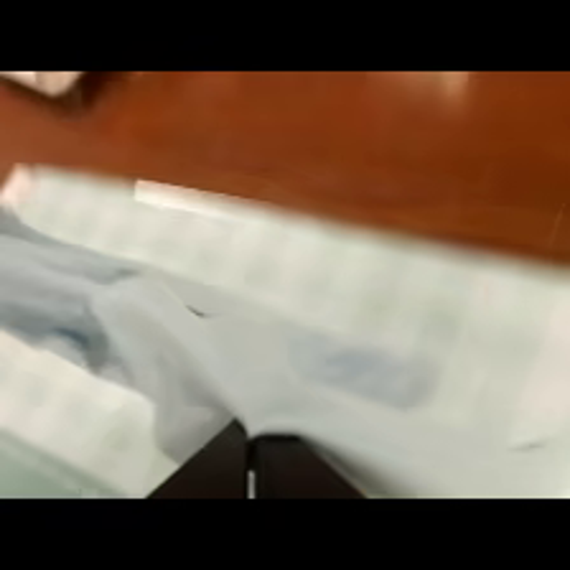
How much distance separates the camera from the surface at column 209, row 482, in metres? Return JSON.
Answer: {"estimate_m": 0.138}
